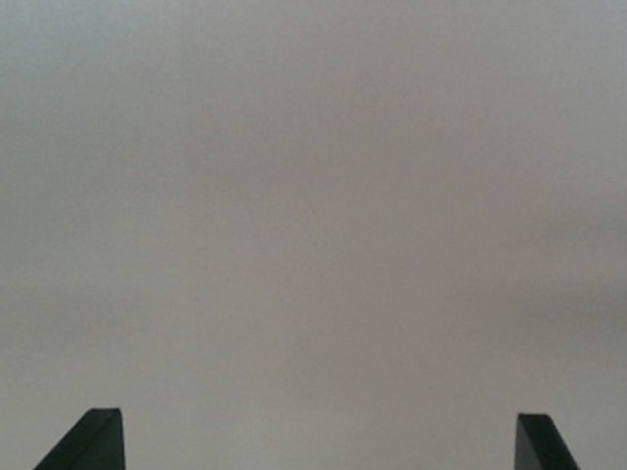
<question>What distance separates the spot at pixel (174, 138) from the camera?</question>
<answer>It's about 57.2 centimeters away.</answer>
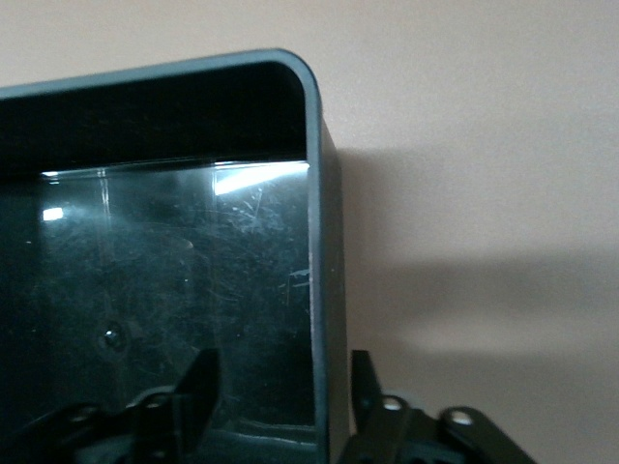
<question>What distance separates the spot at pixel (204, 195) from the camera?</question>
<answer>It's about 22.8 centimeters away.</answer>
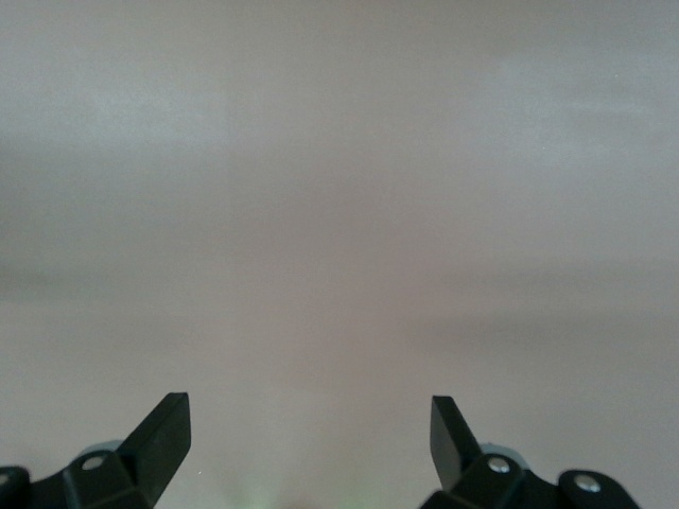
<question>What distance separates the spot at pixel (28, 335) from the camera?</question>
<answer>It's about 59.5 centimeters away.</answer>
